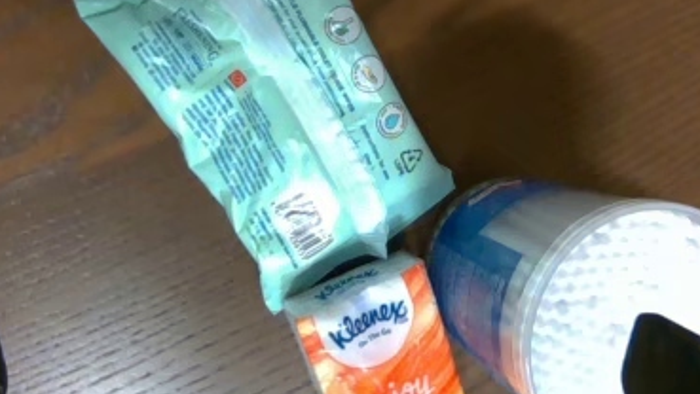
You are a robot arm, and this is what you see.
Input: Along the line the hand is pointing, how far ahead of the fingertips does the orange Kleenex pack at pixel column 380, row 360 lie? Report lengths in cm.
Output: 9.3 centimeters.
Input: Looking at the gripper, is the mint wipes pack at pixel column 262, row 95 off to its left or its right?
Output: For the mint wipes pack at pixel column 262, row 95, it's left.
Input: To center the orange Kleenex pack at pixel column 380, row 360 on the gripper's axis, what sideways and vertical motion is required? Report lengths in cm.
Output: Aligning the claw with the orange Kleenex pack at pixel column 380, row 360 in the gripper's frame takes 2.6 centimeters to the right and 8.5 centimeters down.
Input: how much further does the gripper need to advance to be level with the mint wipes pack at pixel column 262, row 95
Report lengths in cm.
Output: 12.5 centimeters from the fingertips.
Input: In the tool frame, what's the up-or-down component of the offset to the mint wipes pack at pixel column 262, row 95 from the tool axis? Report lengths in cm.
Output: 0.1 centimeters up in the tool frame.
